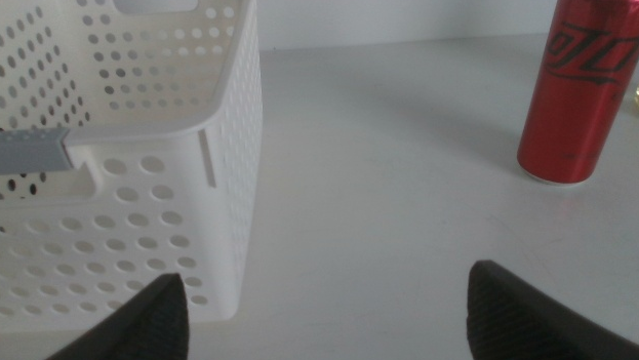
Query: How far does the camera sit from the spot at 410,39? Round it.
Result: approx. 24 inches
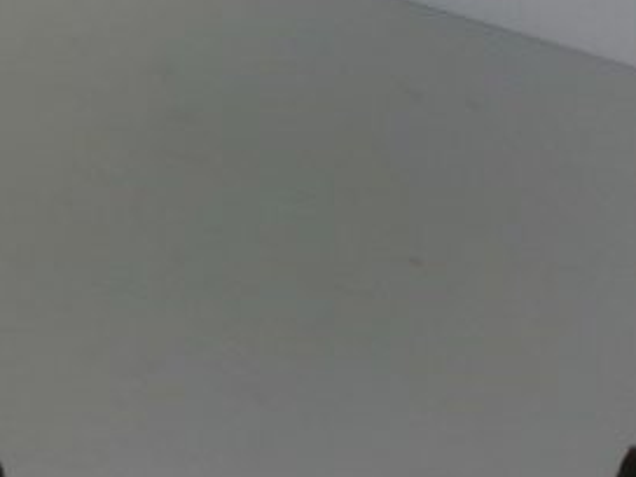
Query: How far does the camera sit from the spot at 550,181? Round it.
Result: approx. 21 inches
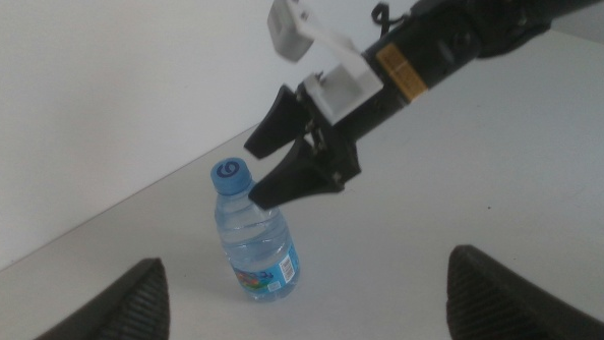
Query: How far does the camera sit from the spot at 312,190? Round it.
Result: approx. 14 inches
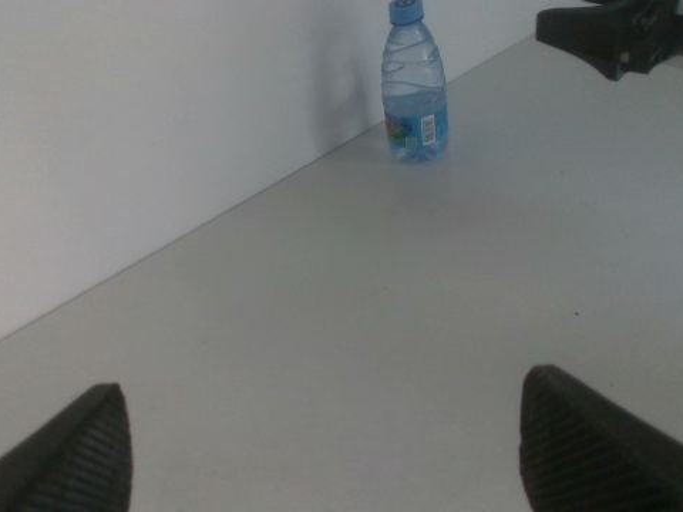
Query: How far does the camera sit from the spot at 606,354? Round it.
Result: approx. 19 inches
